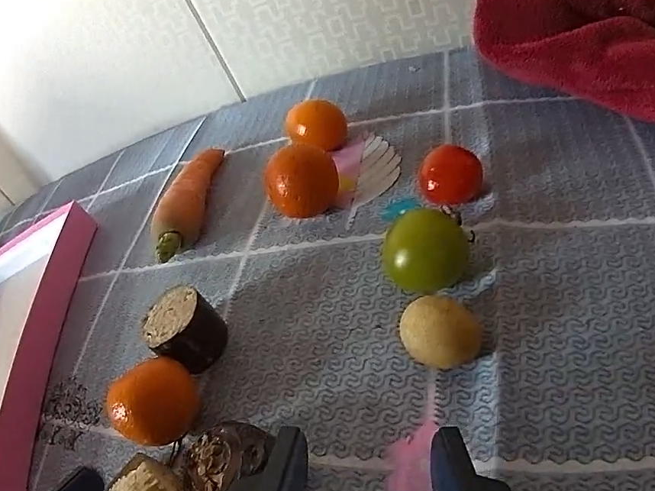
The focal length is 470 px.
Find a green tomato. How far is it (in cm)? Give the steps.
Pixel: (426, 248)
Edges: (382, 245), (468, 256)
Apparent size = √((468 − 382)² + (256 − 245)²) = 87 px
Actual size ≈ 3.3 cm
Depth = focal length × actual size ÷ apparent size = 470 × 3.3 ÷ 87 = 17.8 cm
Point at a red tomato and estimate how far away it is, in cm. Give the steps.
Pixel: (452, 172)
Edges: (418, 174), (482, 174)
Apparent size = 482 − 418 = 64 px
Actual size ≈ 2.9 cm
Depth = focal length × actual size ÷ apparent size = 470 × 2.9 ÷ 64 = 21.3 cm
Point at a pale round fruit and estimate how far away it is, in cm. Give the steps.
Pixel: (439, 331)
Edges: (400, 322), (480, 342)
Apparent size = √((480 − 400)² + (342 − 322)²) = 82 px
Actual size ≈ 2.9 cm
Depth = focal length × actual size ÷ apparent size = 470 × 2.9 ÷ 82 = 16.6 cm
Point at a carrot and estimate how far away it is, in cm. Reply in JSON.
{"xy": [176, 224], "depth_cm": 24.5}
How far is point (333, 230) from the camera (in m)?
0.232
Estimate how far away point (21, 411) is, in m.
0.214
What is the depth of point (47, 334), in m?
0.252
